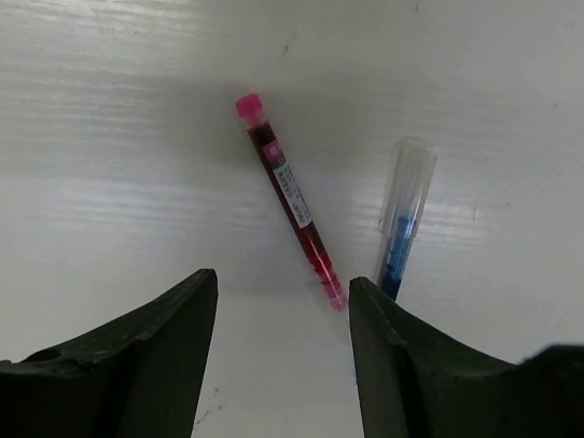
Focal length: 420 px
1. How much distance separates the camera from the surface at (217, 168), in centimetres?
17.7
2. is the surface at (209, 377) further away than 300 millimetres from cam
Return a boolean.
false
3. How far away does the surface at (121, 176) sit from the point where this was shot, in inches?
6.8
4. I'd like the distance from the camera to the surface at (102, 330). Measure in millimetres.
91
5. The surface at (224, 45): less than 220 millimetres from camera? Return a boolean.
true
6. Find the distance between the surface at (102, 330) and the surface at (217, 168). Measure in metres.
0.097
